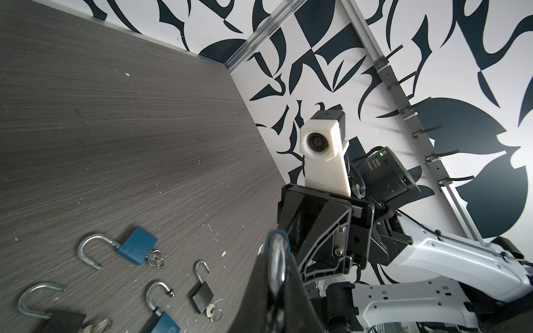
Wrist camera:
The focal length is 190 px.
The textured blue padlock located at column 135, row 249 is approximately 0.034 metres in width.
